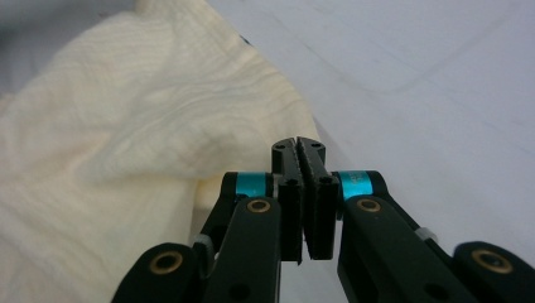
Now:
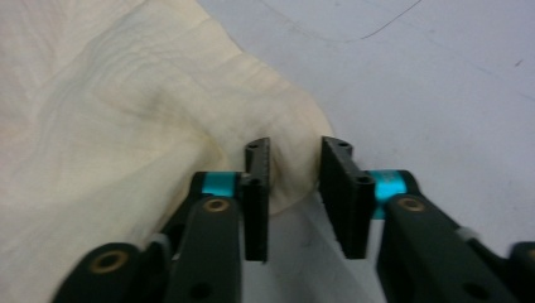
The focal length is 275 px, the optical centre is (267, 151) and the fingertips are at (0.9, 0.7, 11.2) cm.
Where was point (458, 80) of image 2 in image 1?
[468, 132]
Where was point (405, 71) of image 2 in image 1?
[426, 121]
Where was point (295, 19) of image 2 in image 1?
[343, 70]
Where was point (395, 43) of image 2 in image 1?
[420, 97]
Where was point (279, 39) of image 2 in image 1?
[329, 86]
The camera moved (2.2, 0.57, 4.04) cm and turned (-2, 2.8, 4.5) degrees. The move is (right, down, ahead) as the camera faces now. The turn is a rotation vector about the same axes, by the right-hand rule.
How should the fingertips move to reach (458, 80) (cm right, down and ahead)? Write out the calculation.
Same point in image 1: (468, 132)
Lens distortion: small
With the camera's turn undone = (468, 132) rotated by (2, -2.8, -4.5) degrees = (446, 108)
Shift in y = 108 - 80 = 28 px
Pixels from centre = 108 - 151 = -43 px
Depth = (focal length * move down - pixels from centre * move ahead) / shift = (275 * 0.57 - (-43) * 4.04) / 28 = (156.75 - (-173.72)) / 28 = 330.47 / 28 = 11.8 cm
Right of the camera = (x - centre x) * depth / focal length = (458 - 267) * 11.8 / 275 = 8.2 cm
Down from the camera = (y - centre y) * depth / focal length = (80 - 151) * 11.8 / 275 = -3.0 cm
Offset = (right, down, depth) - fingertips = (8.2, -3.0, 11.8) - (0.9, 0.7, 11.2) = (7.3, -3.7, 0.6) cm
Between the fingers? no
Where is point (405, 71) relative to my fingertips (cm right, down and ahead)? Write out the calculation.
Same point in image 1: (426, 121)
Lens distortion: small
With the camera's turn undone = (426, 121) rotated by (2, -2.8, -4.5) degrees = (406, 101)
Shift in y = 101 - 71 = 30 px
Pixels from centre = 101 - 151 = -50 px
Depth = (focal length * move down - pixels from centre * move ahead) / shift = (275 * 0.57 - (-50) * 4.04) / 30 = (156.75 - (-202)) / 30 = 358.75 / 30 = 12.0 cm
Right of the camera = (x - centre x) * depth / focal length = (405 - 267) * 12.0 / 275 = 6.0 cm
Down from the camera = (y - centre y) * depth / focal length = (71 - 151) * 12.0 / 275 = -3.5 cm
Offset = (right, down, depth) - fingertips = (6.0, -3.5, 12.0) - (0.9, 0.7, 11.2) = (5.1, -4.2, 0.8) cm
Between the fingers? no
